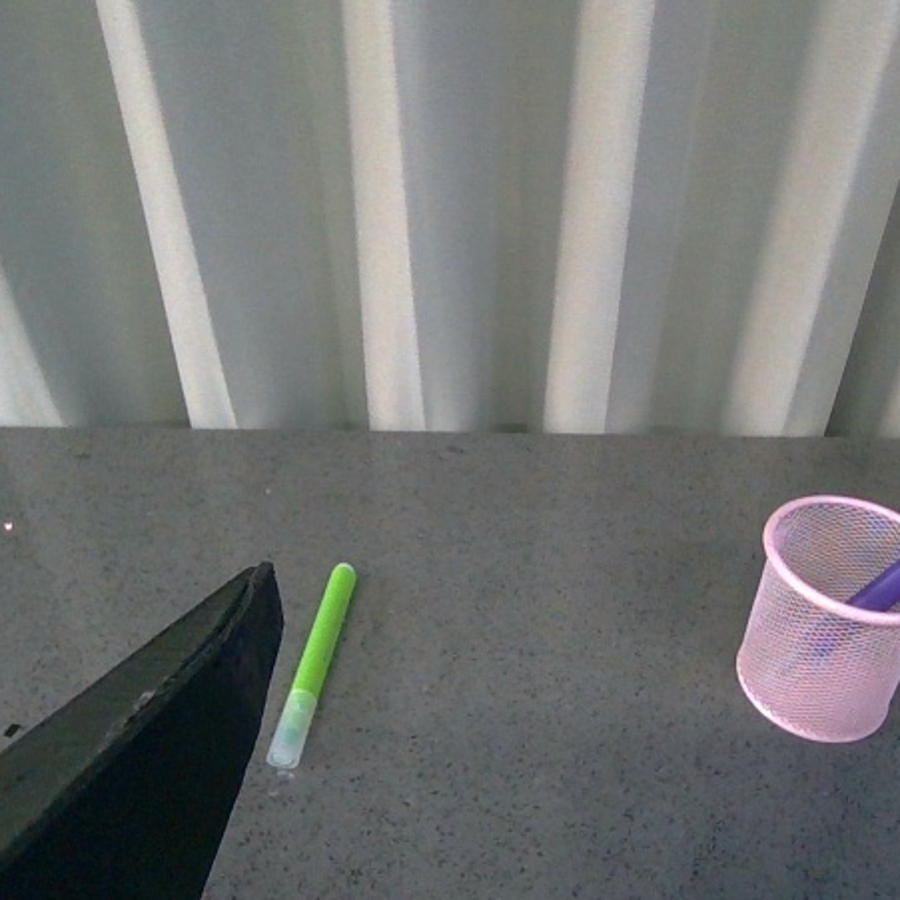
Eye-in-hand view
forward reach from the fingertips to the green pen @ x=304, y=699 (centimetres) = 20.6
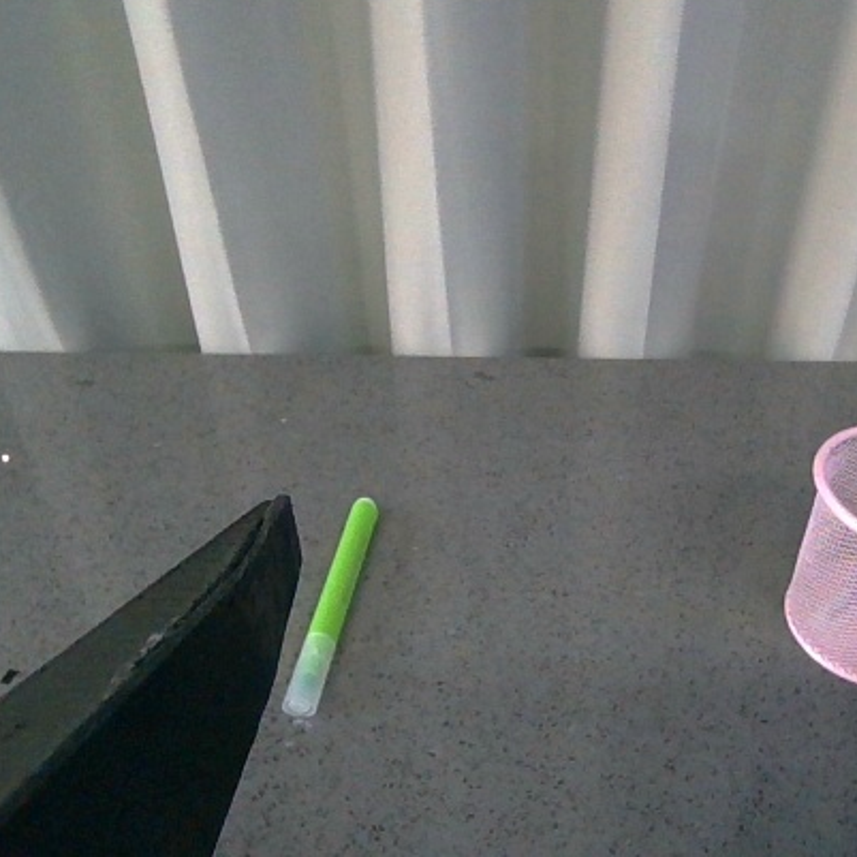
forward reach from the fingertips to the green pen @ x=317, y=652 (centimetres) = 20.0
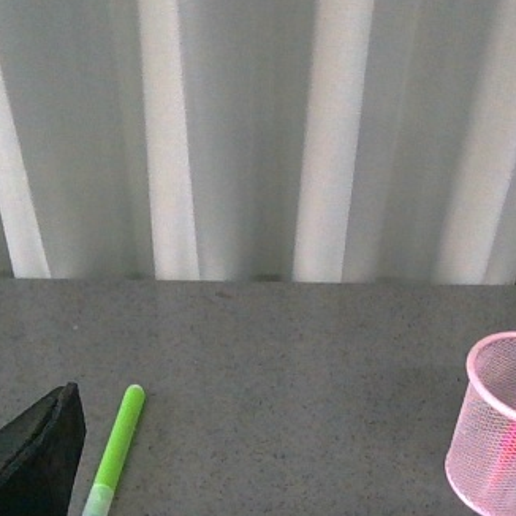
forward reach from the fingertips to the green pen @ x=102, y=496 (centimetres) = 20.5
